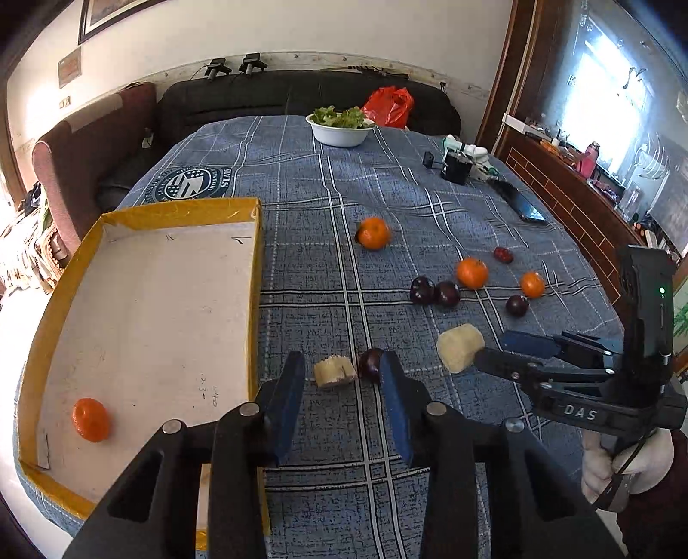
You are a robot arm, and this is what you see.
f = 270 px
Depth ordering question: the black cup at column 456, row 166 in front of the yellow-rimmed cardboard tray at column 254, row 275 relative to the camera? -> No
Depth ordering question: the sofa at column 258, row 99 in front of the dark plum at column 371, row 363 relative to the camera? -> No
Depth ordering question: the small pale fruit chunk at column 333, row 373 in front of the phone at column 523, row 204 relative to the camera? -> Yes
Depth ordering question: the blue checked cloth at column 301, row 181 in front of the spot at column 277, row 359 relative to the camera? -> No
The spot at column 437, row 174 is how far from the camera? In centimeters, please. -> From the lens, the spot at column 437, row 174 is about 48.1 centimeters away.
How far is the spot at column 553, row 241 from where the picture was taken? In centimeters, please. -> From the lens, the spot at column 553, row 241 is about 36.0 centimeters away.
